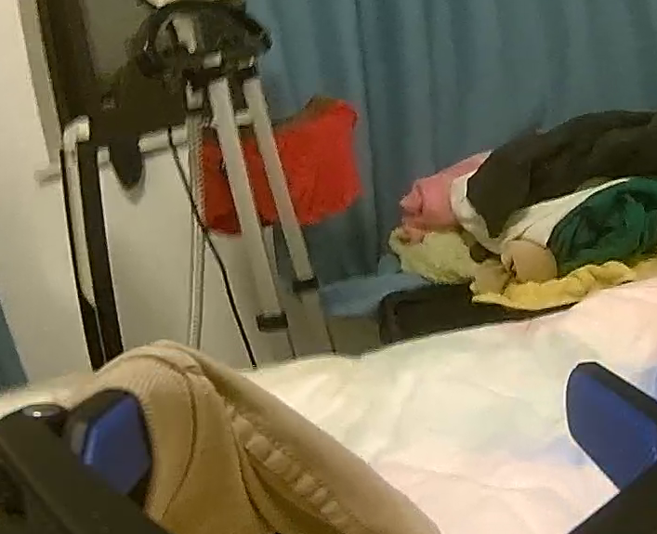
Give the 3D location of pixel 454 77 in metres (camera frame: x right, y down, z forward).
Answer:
(0.280, -0.421, 1.481)

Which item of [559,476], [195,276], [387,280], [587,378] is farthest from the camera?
[195,276]

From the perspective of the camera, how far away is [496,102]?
147.7cm

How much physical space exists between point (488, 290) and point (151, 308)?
0.926 metres

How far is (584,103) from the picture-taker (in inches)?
56.97

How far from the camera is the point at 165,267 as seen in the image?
171.4 centimetres

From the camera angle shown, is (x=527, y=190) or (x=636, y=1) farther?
(x=636, y=1)

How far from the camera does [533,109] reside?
147.1 cm

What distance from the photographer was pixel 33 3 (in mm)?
1662

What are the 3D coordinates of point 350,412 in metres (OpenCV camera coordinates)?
(0.016, 0.112, 0.525)

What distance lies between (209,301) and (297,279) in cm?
48.9

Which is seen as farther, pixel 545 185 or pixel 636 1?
pixel 636 1

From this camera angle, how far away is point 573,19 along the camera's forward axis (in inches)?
55.00

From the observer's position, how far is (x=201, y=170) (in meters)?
1.132

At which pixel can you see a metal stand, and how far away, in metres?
[240,184], 1.062 metres

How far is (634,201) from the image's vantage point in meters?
1.064

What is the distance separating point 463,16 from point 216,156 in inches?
27.11

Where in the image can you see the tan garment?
(231, 450)

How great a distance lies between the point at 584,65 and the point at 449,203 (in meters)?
0.486
